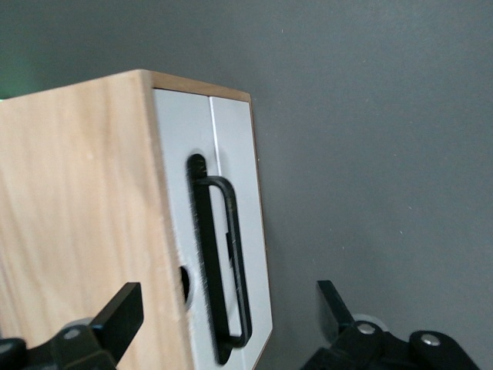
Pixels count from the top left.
how much do we translate the arm in the plane perpendicular to the gripper's axis to target the handle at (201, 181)
(a) right 1 inch; down 2 inches (b) left 1 inch; down 2 inches (c) right 1 inch; up 2 inches (d) left 1 inch; up 2 inches
d
remaining end effector advance to the handle?
(a) 12 inches (b) 2 inches (c) 4 inches (d) 7 inches
c
